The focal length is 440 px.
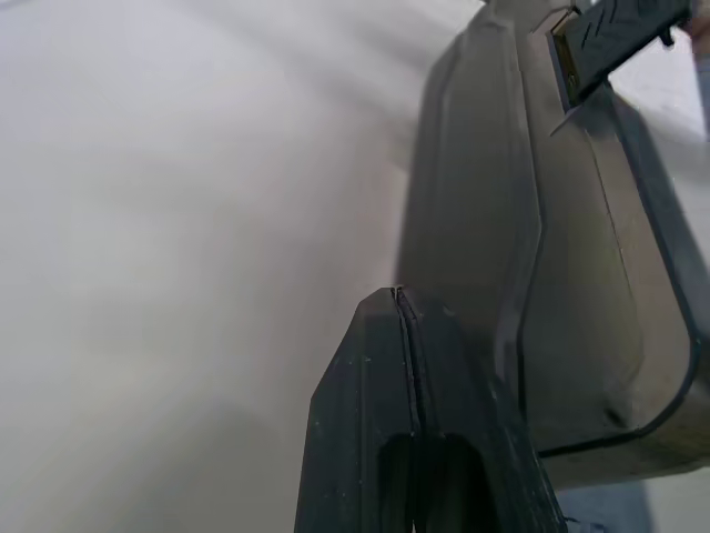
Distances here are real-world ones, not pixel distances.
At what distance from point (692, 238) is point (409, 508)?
84 mm

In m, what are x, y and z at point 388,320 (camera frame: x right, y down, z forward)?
(0.006, 0.009, 0.074)

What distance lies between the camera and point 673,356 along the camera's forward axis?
0.08 m

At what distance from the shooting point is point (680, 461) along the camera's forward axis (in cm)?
7.9

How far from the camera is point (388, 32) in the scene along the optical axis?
288 millimetres

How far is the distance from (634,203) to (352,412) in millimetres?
83

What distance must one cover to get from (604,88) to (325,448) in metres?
0.12

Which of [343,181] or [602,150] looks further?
[343,181]

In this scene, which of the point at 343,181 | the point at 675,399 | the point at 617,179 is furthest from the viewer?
the point at 343,181

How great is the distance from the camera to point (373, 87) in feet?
0.80

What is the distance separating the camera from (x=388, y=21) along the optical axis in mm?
298

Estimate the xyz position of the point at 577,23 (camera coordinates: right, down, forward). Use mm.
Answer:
(74, -82, 144)

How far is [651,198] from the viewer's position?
9.7cm

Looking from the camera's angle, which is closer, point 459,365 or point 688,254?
point 459,365

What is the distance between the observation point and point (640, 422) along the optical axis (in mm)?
77

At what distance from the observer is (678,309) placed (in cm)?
8.1

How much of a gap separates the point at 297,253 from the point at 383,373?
0.352ft
